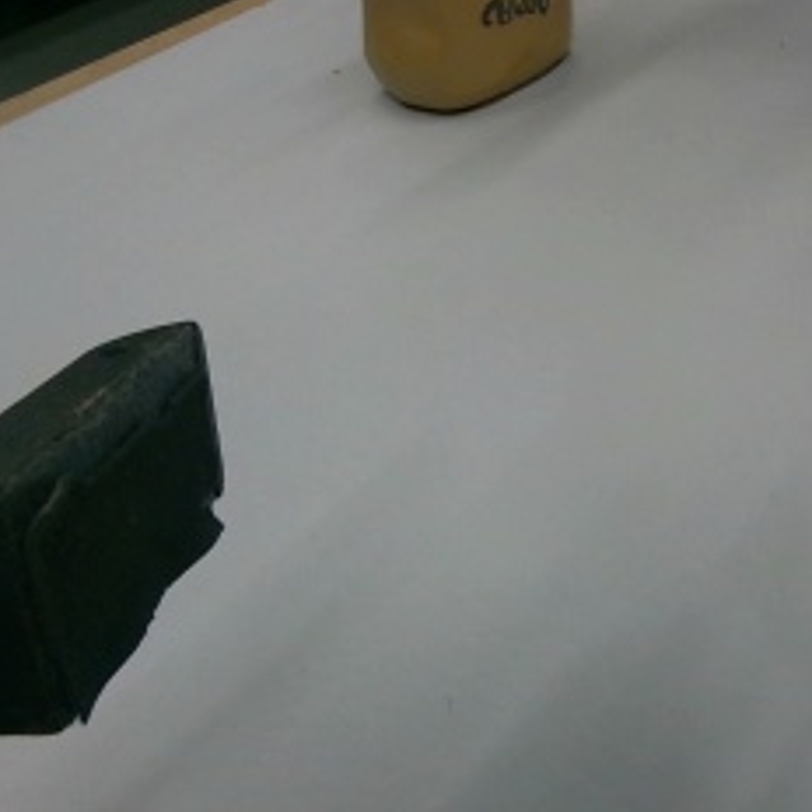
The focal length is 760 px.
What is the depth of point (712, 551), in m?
0.147
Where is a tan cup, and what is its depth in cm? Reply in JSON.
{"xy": [463, 29], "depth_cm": 27.0}
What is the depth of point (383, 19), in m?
0.279
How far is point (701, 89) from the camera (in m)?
0.282
